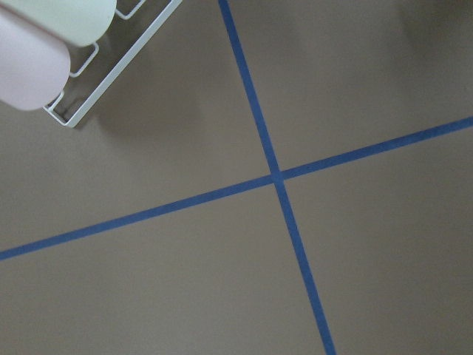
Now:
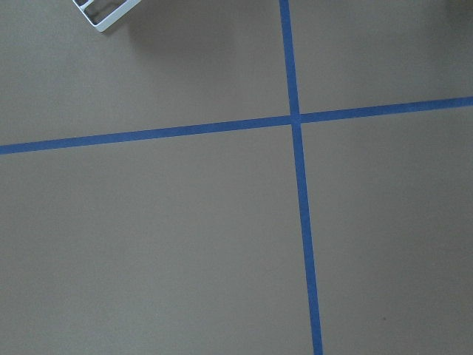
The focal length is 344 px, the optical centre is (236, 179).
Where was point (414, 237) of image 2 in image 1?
[423, 276]
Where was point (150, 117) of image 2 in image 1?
[134, 202]
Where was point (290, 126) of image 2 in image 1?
[272, 185]
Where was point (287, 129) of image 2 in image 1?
[270, 188]
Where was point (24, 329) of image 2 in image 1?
out of view
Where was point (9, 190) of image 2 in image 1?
[11, 297]
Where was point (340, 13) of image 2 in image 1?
[300, 64]
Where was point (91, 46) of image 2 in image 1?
[66, 143]
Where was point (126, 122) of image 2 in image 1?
[112, 210]
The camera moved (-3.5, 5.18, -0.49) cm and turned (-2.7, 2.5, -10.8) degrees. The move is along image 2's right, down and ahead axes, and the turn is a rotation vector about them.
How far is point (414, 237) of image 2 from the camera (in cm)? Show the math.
Same point in image 1: (423, 276)
Lens distortion: small
Corrected for the turn = (423, 276) rotated by (2.7, -2.5, 10.8) degrees = (383, 288)
Disparity in y = 288 - 237 = 51 px
Pixels from centre = 288 - 179 = 109 px
Depth = (focal length * move down - pixels from centre * move ahead) / disparity = (344 * 5.18 - 109 * (-0.49)) / 51 = (1781.92 - (-53.41)) / 51 = 1835.33 / 51 = 36.0 cm
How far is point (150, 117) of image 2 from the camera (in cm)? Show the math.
Same point in image 1: (134, 202)
Lens distortion: small
Corrected for the turn = (134, 202) rotated by (2.7, -2.5, 10.8) degrees = (117, 165)
Disparity in y = 165 - 117 = 48 px
Pixels from centre = 165 - 179 = -14 px
Depth = (focal length * move down - pixels from centre * move ahead) / disparity = (344 * 5.18 - (-14) * (-0.49)) / 48 = (1781.92 - 6.86) / 48 = 1775.06 / 48 = 37.0 cm
